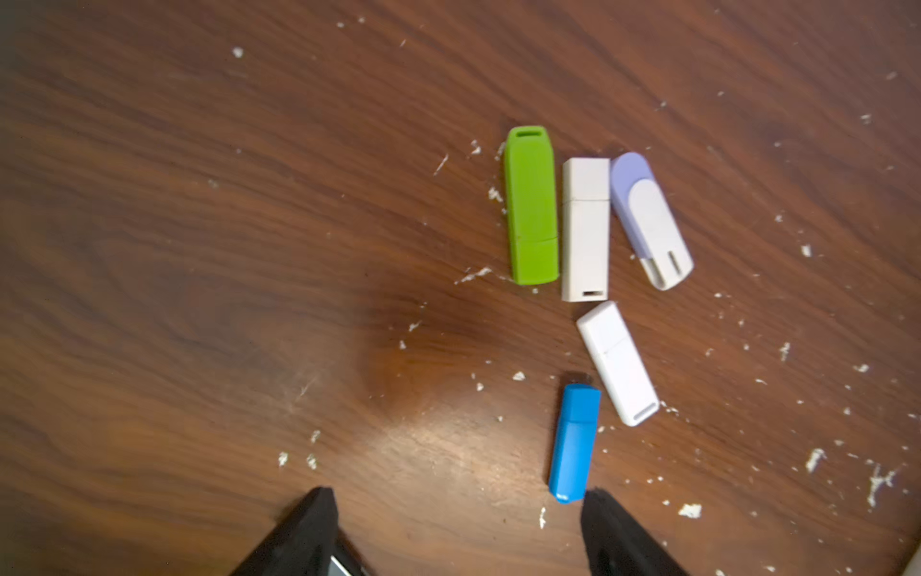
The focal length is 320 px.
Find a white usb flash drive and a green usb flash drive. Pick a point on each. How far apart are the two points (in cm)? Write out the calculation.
White usb flash drive: pixel (586, 173), depth: about 13.4 cm
Green usb flash drive: pixel (529, 176), depth: about 12.8 cm
Difference in the image plane: about 2.5 cm
Depth difference = 13.4 - 12.8 = 0.6 cm
Straight-line distance = sqrt(difference in the image plane^2 + depth difference^2) = sqrt(2.5^2 + 0.6^2) = 2.6 cm
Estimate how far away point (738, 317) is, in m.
0.17
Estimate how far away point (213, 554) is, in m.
0.13
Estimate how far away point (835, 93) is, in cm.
16.1
